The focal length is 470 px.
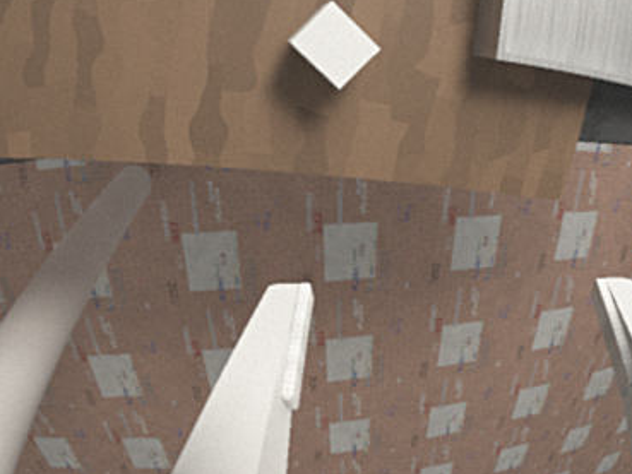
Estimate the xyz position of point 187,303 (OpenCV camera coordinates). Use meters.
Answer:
(-0.354, 0.179, 1.239)

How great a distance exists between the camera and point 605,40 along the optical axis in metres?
0.209

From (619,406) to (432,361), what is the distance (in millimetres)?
1160

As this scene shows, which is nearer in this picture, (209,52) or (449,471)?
(209,52)

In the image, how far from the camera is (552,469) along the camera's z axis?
189.2 cm

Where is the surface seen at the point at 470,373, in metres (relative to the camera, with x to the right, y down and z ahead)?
(0.520, 0.475, 1.491)

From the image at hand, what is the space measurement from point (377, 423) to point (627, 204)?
3.760 feet

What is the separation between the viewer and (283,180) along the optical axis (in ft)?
3.708

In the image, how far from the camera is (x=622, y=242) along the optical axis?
1.349 meters

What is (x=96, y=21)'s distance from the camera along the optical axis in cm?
18.5

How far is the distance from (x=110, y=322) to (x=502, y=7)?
129.7 cm

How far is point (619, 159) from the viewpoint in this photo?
1213 millimetres

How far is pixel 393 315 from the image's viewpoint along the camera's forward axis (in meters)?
1.340

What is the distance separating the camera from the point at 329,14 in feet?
0.566

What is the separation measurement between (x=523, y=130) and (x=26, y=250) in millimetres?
1269

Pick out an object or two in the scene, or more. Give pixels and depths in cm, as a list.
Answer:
- block (333, 45): 17.8 cm
